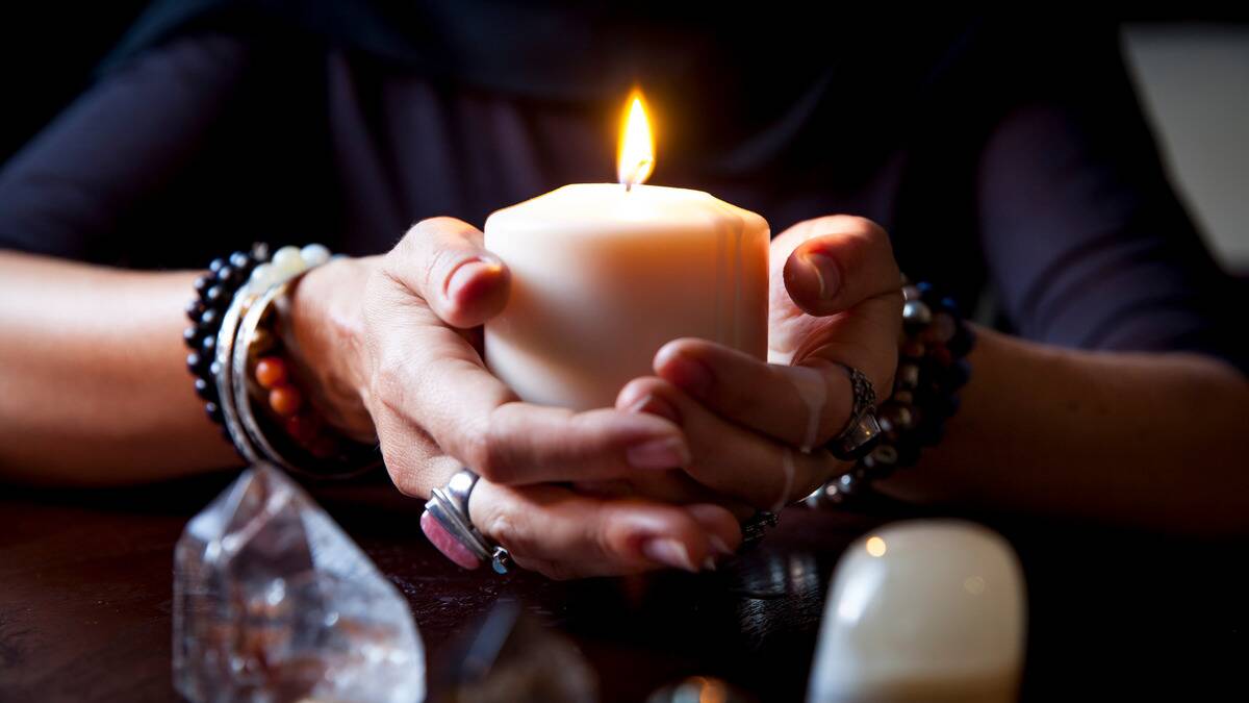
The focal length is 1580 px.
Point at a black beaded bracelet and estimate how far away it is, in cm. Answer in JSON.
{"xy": [912, 393], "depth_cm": 42.7}
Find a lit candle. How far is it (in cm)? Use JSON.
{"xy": [620, 279], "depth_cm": 33.3}
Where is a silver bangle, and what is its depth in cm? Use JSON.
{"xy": [246, 387], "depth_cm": 43.1}
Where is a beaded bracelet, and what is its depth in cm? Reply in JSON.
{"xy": [238, 356], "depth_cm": 43.0}
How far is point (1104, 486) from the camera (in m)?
0.50
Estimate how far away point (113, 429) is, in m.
0.49
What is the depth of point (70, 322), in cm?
50.4
